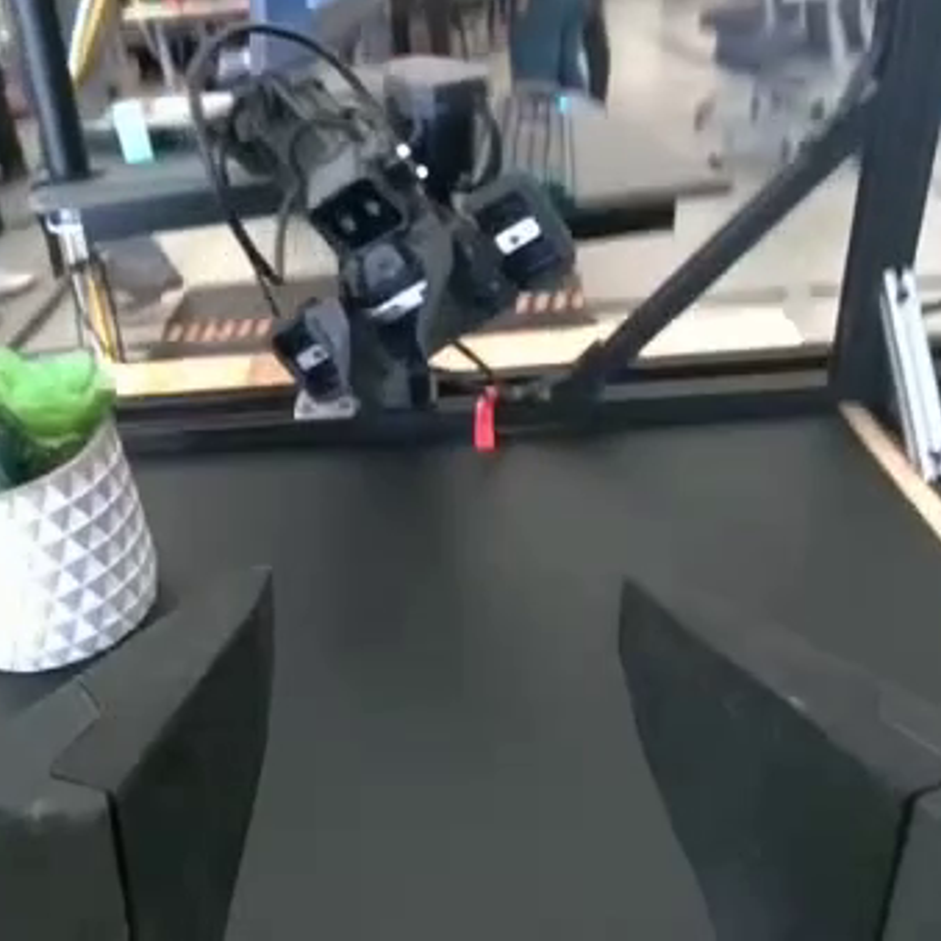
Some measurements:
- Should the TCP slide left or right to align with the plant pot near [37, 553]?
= left
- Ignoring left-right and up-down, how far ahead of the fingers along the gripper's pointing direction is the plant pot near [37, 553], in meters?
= 0.349
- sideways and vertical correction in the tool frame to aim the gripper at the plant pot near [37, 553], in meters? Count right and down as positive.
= (-0.194, 0.167)
